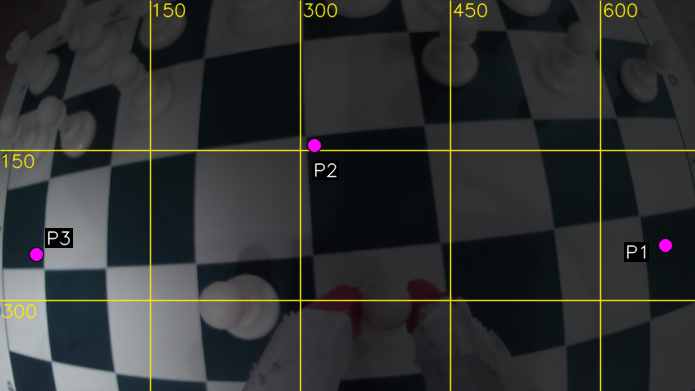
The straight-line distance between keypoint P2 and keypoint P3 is 0.122 metres.
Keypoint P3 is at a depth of 0.128 metres.
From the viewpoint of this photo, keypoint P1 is 0.123 metres away.
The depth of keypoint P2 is 0.135 metres.
